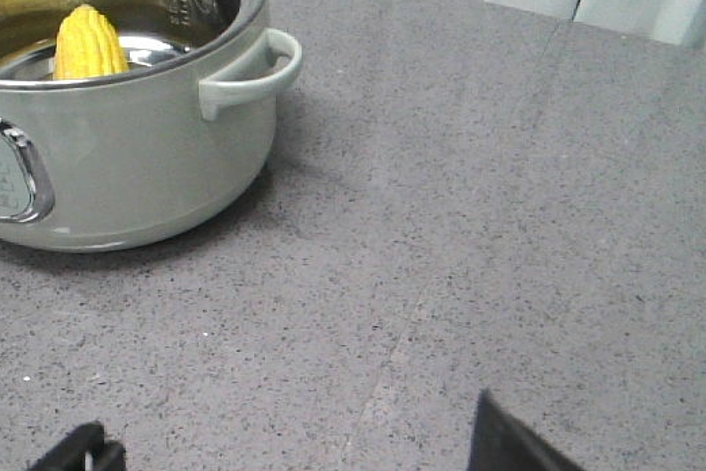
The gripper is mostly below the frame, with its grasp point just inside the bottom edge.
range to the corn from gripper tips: 0.40 m
